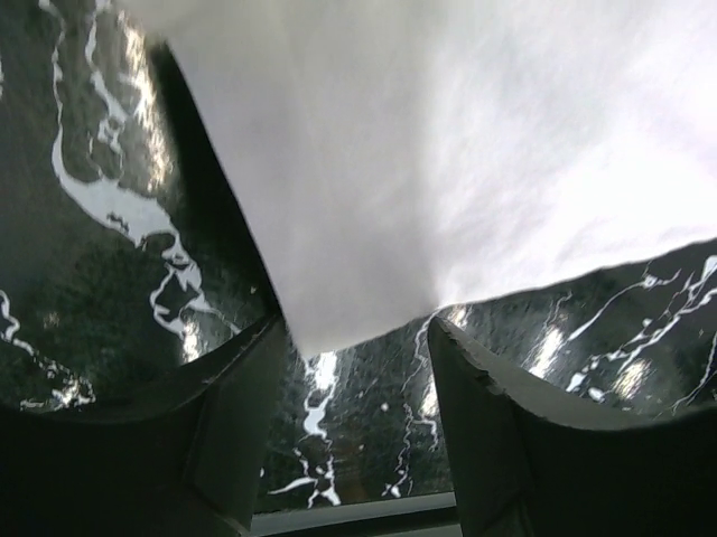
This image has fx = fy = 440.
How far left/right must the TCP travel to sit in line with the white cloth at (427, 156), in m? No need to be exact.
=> Roughly 0.02 metres to the right.
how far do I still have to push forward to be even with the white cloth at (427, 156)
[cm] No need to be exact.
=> 2 centimetres.
